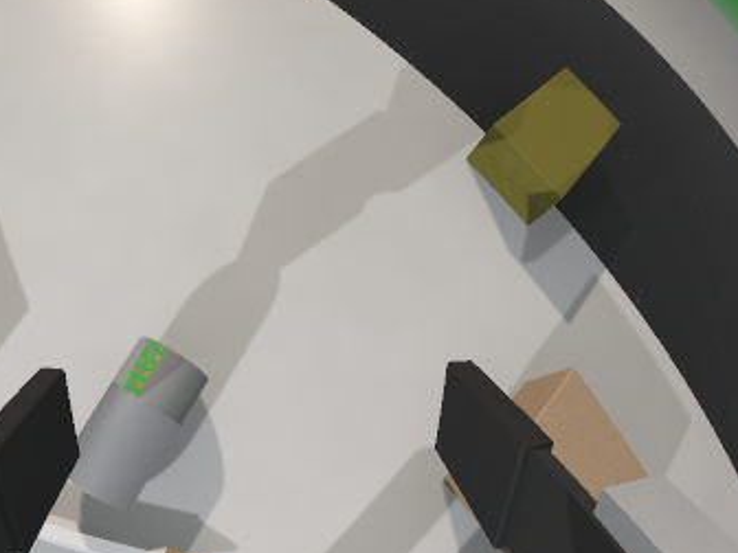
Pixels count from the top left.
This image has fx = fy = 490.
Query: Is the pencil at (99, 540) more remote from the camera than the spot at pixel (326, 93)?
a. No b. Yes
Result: a.
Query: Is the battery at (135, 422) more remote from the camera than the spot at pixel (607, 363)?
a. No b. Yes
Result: a.
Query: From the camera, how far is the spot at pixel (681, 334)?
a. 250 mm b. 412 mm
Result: a.
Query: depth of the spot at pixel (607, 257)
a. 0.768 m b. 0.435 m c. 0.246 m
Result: c.
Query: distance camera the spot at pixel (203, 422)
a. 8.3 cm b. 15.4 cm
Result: b.
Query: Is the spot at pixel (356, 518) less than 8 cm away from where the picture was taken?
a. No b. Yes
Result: a.
